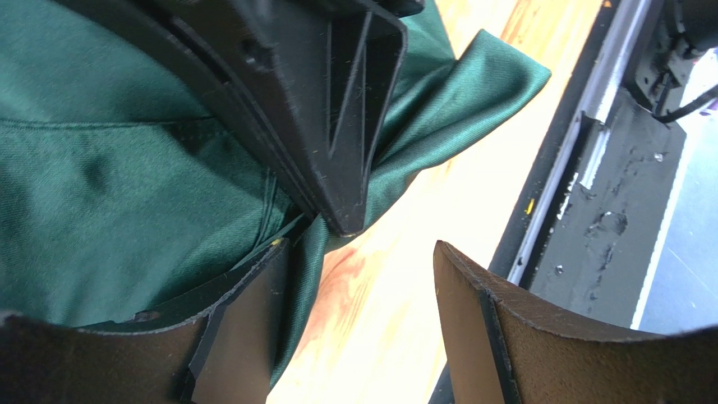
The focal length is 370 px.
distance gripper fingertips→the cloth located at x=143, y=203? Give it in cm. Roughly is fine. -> 9
